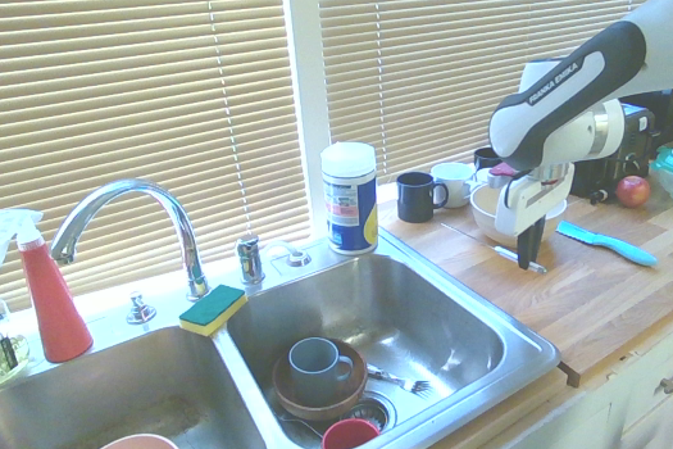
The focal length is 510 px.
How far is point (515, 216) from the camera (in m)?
0.750
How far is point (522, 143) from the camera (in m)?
0.622
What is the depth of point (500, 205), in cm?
75.7
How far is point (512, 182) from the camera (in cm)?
74.4
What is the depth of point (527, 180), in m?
0.777
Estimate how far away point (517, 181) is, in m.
0.759
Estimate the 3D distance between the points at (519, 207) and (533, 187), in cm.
4.3
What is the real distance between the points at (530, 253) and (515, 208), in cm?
13.4
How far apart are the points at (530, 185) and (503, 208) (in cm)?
5.6
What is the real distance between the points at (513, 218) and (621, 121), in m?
0.197
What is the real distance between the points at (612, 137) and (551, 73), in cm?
14.9
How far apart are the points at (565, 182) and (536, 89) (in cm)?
31.9
